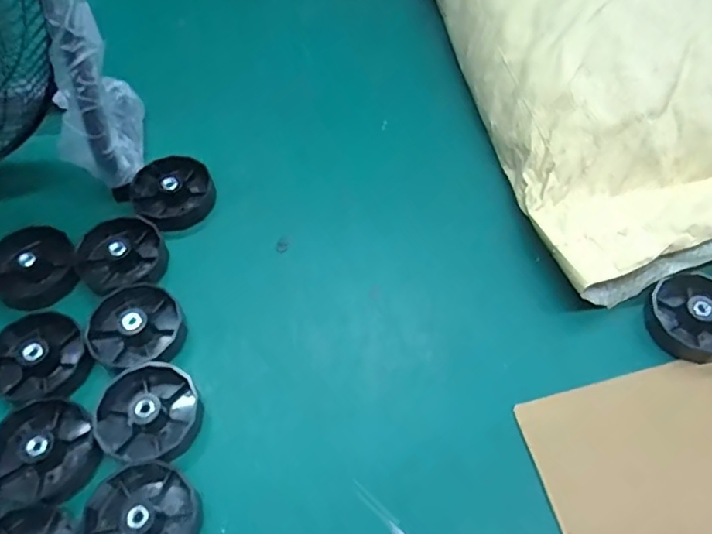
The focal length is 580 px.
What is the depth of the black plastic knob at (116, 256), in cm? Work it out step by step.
Edges: (75, 256), (168, 256)
Physical size ≈ 7.5 cm
Apparent size = 168 - 75 = 93 px
Distance = focal length × physical size / apparent size = 580 × 7.5 / 93 = 46.8 cm
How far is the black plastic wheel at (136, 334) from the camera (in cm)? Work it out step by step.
Edges: (86, 331), (187, 331)
Physical size ≈ 7.6 cm
Apparent size = 187 - 86 = 101 px
Distance = focal length × physical size / apparent size = 580 × 7.6 / 101 = 43.6 cm
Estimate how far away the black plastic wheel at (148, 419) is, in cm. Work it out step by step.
Edges: (94, 414), (203, 414)
Physical size ≈ 7.5 cm
Apparent size = 203 - 94 = 109 px
Distance = focal length × physical size / apparent size = 580 × 7.5 / 109 = 39.9 cm
